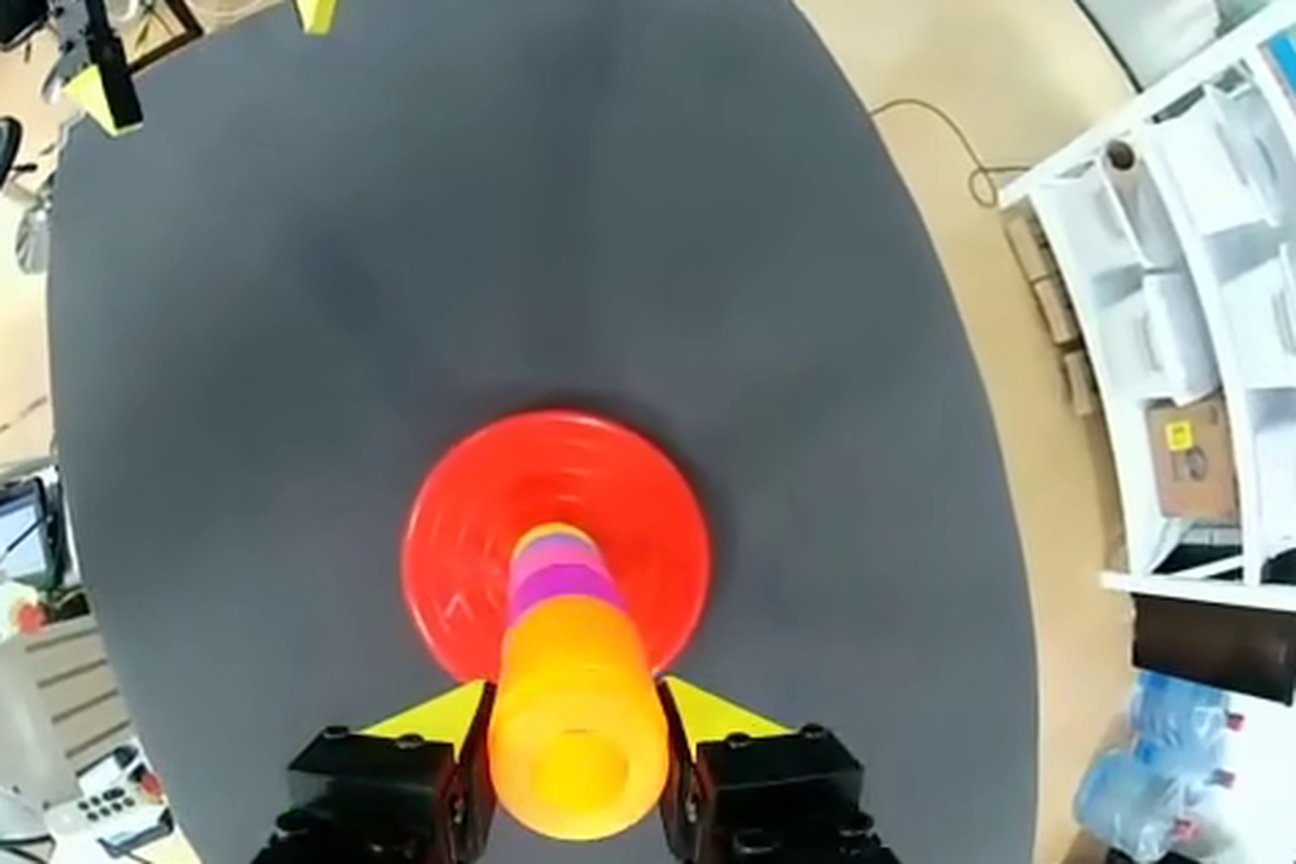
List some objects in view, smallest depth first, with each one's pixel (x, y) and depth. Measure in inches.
- red plate: [515, 474], 12.1 in
- cardboard box: [1080, 378], 40.2 in
- cardboard box: [1052, 298], 41.1 in
- cardboard box: [1030, 249], 42.1 in

